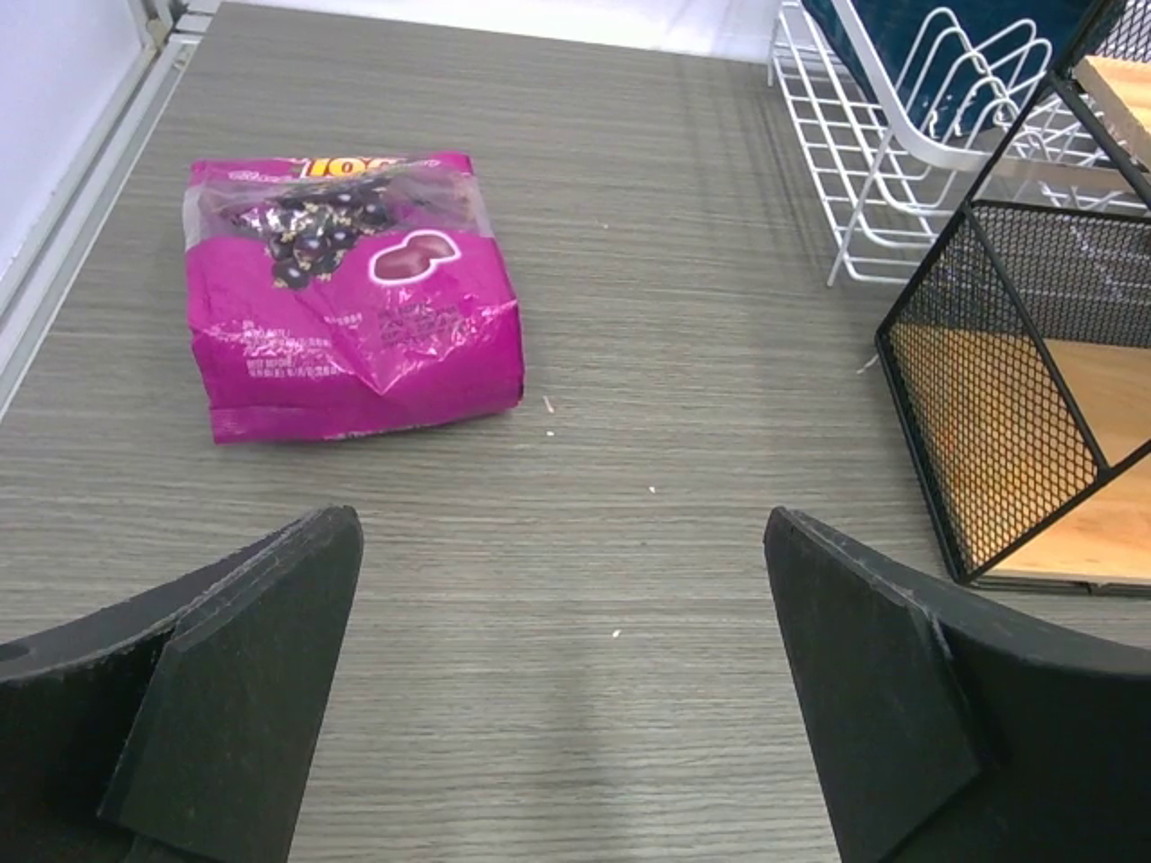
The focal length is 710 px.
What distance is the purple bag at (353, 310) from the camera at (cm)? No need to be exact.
28

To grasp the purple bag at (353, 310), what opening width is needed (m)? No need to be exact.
0.12

